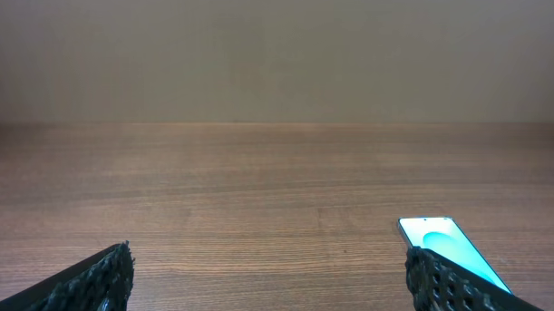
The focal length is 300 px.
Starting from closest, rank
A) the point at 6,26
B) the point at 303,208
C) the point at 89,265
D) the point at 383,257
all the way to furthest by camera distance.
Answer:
the point at 89,265 < the point at 383,257 < the point at 303,208 < the point at 6,26

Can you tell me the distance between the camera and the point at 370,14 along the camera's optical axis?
537 millimetres

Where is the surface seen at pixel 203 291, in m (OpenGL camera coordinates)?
(-0.070, -0.129, -0.277)

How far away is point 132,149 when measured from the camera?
0.521m

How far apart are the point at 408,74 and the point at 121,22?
557 millimetres

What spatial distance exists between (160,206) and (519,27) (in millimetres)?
709

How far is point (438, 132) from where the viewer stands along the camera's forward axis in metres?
0.605

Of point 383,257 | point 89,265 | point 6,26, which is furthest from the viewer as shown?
point 6,26

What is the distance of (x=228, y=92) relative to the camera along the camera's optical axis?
0.600 metres

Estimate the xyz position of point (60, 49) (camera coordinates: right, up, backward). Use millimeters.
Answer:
(-407, 199, -546)

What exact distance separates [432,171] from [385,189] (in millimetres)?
106

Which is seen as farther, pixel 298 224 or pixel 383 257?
pixel 298 224

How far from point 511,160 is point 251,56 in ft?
1.658

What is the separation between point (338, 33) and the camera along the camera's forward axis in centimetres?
55.1

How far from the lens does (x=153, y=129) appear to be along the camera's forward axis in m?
0.595

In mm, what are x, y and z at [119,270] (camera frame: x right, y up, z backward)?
(-47, -34, -86)

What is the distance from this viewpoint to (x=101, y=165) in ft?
1.544

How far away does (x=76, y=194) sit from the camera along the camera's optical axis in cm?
40.3

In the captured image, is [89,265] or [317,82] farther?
[317,82]

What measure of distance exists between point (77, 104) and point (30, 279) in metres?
0.424

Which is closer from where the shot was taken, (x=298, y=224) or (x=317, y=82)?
(x=298, y=224)

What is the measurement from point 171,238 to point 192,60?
0.363 m

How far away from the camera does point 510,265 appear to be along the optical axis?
31.3 cm
